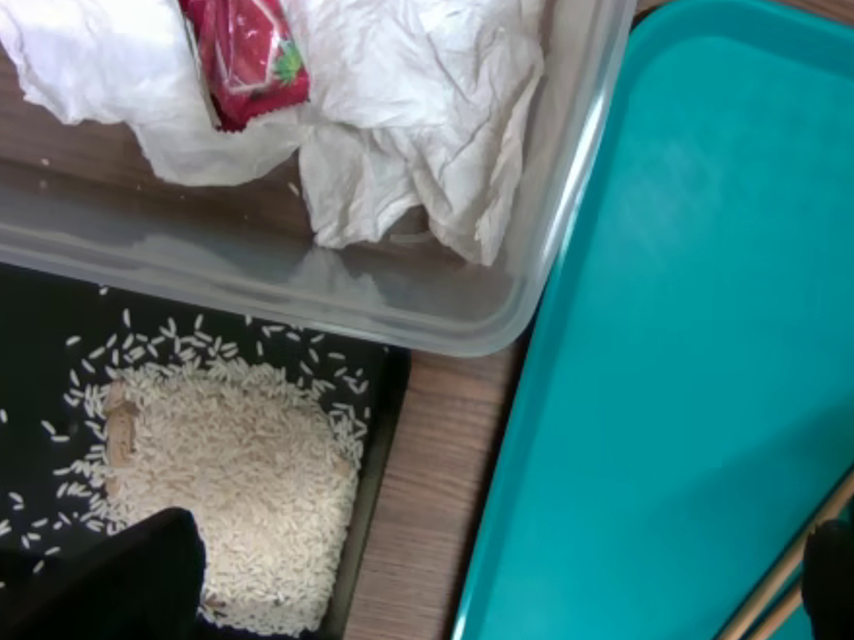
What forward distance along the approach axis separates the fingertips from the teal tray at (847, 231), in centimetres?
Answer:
Approximately 20.7 cm
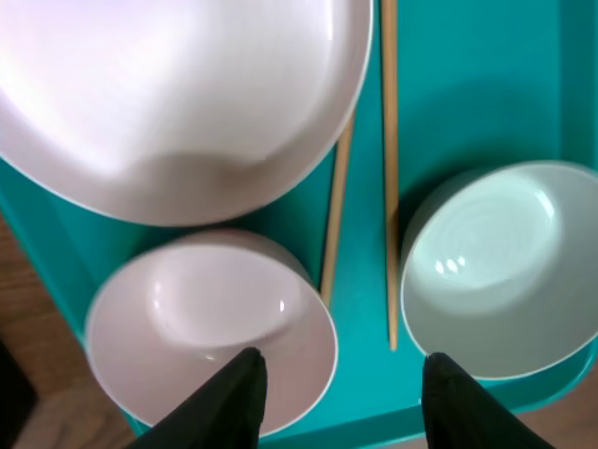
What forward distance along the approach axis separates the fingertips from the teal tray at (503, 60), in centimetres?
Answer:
Approximately 14.5 cm
